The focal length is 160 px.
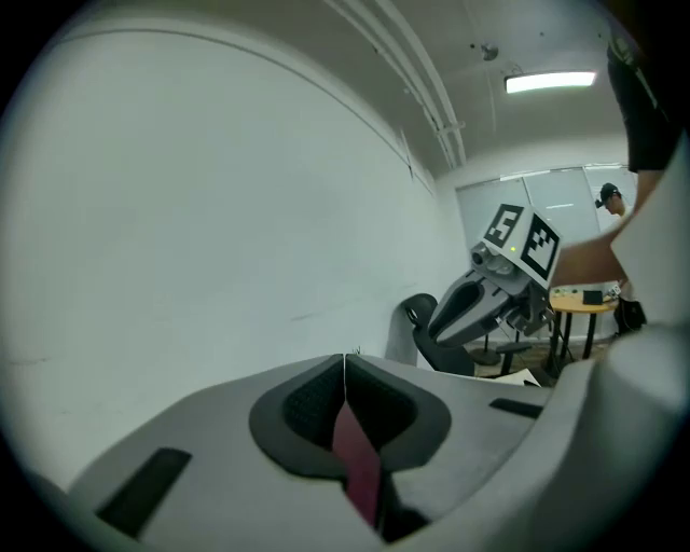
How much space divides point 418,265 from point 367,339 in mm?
799

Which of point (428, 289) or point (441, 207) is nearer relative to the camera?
point (428, 289)

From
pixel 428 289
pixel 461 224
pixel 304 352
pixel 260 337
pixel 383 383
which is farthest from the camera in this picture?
pixel 461 224

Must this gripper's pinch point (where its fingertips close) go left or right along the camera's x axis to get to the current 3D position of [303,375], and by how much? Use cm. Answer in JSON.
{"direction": "left", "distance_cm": 3.0}

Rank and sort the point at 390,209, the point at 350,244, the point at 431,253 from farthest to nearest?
the point at 431,253, the point at 390,209, the point at 350,244

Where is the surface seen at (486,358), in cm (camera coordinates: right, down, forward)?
(166.7, 96.2, 140.4)

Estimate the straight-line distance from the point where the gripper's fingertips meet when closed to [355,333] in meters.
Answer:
0.535

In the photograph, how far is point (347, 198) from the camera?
2.143ft

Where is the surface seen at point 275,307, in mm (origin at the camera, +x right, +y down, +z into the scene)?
(-179, 84, 406)

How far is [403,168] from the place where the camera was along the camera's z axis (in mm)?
1244

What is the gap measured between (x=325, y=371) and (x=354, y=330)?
55.1cm

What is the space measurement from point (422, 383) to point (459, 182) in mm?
3126

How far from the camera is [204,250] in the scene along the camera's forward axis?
0.292m

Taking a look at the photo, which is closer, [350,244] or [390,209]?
[350,244]

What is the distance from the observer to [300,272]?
1.545 feet

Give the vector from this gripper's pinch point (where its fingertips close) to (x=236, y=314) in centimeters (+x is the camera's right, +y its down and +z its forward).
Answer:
(-25.7, 3.6, 22.5)

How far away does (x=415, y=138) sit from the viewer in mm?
1858

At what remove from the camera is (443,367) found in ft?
2.131

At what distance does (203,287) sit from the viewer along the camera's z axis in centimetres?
28.7

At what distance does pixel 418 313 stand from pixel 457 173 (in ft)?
8.749

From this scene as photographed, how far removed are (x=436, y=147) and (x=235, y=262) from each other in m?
3.128

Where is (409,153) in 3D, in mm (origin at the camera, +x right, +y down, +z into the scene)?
(709, -1323, 1440)

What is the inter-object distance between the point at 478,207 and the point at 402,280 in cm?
230.8

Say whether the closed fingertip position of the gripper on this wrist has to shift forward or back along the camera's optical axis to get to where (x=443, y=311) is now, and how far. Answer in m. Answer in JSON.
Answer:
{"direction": "forward", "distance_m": 0.098}

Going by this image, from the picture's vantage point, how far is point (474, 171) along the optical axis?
1.892 meters

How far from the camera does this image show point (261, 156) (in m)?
0.390

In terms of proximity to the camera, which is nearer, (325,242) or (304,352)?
(304,352)
